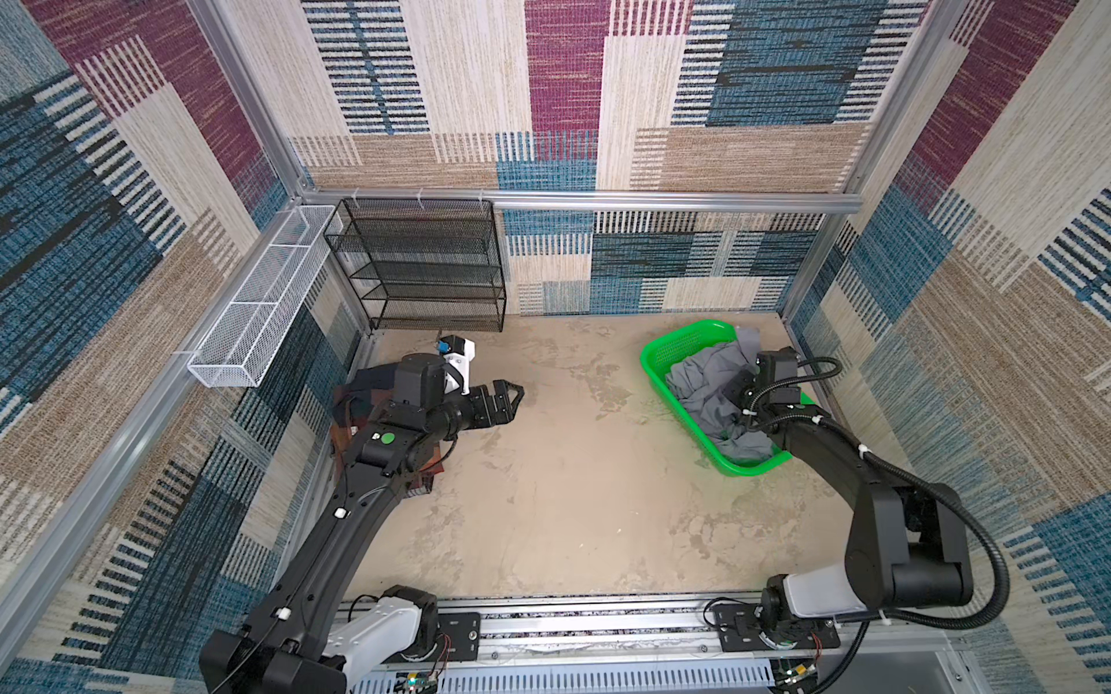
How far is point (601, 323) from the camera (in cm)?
122.9
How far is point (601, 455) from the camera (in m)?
0.959
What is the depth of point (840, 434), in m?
0.575
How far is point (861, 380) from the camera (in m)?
0.983
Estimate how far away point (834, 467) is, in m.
0.552
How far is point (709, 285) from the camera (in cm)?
121.4
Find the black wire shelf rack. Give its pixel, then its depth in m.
(451, 277), 1.168 m
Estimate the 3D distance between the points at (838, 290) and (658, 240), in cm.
44.4
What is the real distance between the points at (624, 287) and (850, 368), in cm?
57.8
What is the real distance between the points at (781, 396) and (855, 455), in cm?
18.6
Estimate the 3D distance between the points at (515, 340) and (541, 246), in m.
0.259
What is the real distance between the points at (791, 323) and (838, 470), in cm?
82.8
